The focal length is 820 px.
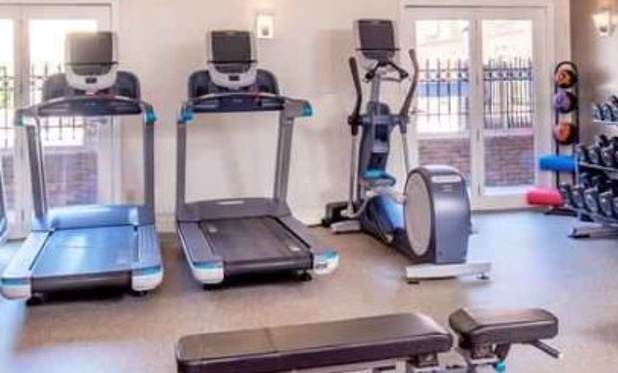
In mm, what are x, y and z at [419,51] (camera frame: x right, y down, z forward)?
(1136, -1391, 8355)

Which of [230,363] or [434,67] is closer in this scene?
[230,363]

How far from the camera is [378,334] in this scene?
9.51 ft

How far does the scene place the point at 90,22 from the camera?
7.68 meters

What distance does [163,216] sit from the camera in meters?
7.80

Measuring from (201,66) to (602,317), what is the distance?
4.59m

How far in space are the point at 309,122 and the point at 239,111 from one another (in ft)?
3.83

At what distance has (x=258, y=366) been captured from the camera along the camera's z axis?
273cm

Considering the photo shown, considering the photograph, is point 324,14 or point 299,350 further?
point 324,14

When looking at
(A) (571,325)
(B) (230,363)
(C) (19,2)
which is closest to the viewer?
(B) (230,363)

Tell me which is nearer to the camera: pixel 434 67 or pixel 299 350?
pixel 299 350

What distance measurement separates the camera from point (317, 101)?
8.06 metres

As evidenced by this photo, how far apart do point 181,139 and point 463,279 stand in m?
2.56

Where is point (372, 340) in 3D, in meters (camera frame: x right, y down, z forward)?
(0.22, 0.54, 2.84)

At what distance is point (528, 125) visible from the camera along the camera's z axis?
8.62 m

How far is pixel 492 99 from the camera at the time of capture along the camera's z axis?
852cm

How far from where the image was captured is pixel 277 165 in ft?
22.5

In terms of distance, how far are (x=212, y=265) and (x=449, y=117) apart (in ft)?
13.1

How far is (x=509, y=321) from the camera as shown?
2.94 metres

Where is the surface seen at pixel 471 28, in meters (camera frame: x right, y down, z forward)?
(1.69, -1.65, 8.44)

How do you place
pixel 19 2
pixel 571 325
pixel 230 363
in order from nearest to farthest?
pixel 230 363 → pixel 571 325 → pixel 19 2

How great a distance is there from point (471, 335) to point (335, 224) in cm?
472

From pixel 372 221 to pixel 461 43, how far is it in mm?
2491
